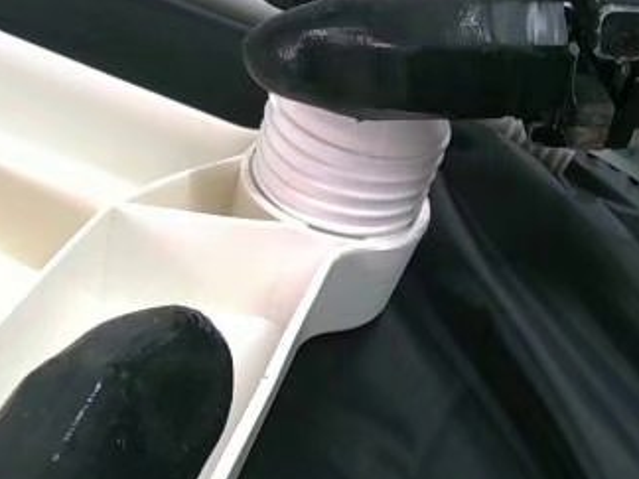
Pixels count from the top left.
The camera sees the spot at pixel (576,121) at a depth of 7.5 in.
Going straight from the spot at pixel (576,121) to the spot at pixel (148,371) covers 5.6 in.
The camera is separated from the spot at pixel (509,198) by 11.6 in.
Measured from the camera, the spot at pixel (117,136) is 9.5 in away.
